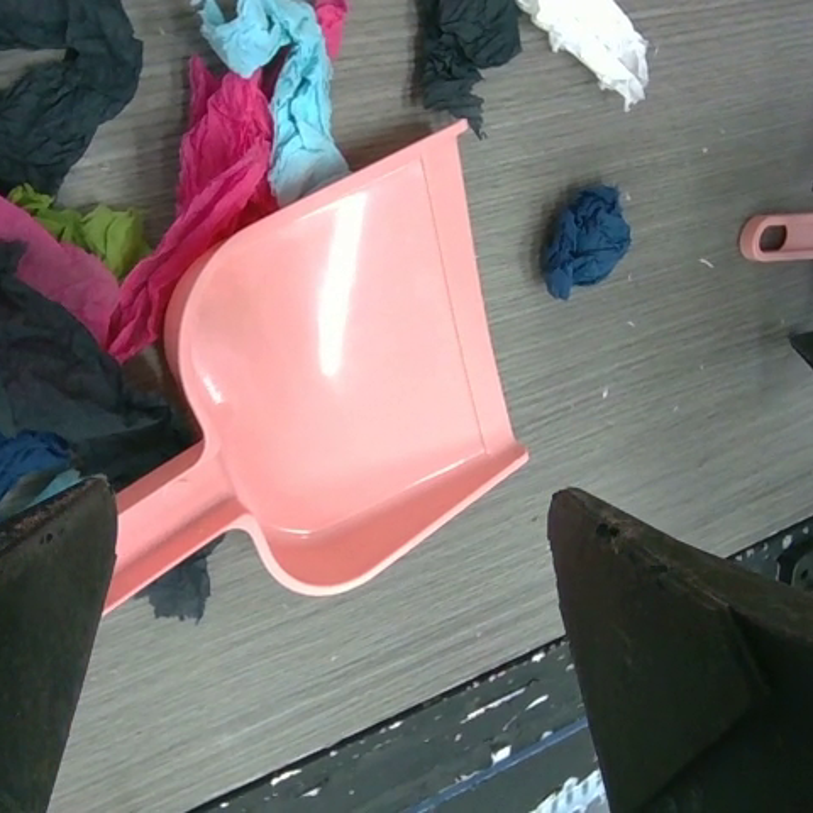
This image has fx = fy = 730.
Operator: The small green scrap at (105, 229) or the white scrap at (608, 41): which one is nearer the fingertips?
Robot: the small green scrap
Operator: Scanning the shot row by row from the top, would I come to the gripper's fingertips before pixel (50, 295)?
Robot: no
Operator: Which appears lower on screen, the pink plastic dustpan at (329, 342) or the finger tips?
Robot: the finger tips
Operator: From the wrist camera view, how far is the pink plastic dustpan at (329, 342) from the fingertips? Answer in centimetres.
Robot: approx. 12.1 cm
